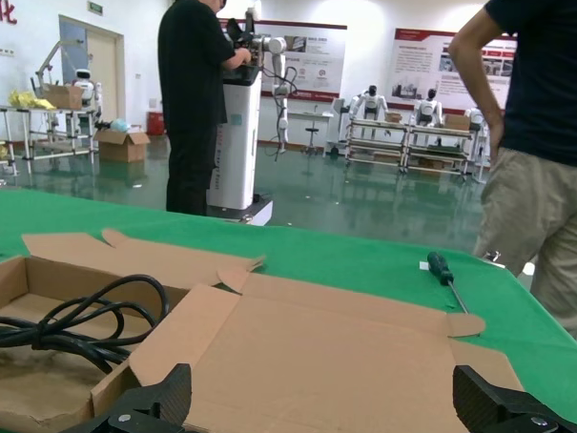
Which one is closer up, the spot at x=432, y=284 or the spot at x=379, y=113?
the spot at x=432, y=284
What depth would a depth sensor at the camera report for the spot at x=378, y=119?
approx. 615 cm
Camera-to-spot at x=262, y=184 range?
approx. 442 cm
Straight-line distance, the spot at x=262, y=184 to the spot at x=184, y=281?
approx. 397 cm
